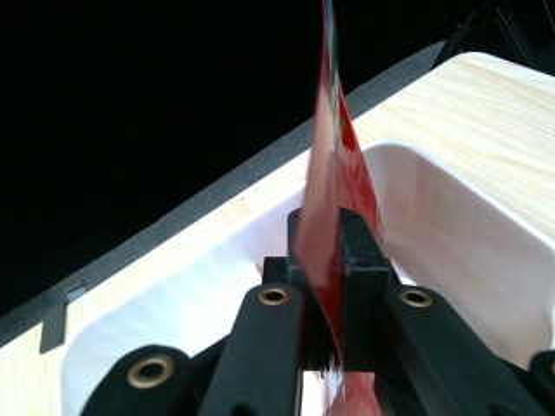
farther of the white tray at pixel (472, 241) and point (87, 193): point (87, 193)
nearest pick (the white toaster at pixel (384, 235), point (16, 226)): white toaster not visible
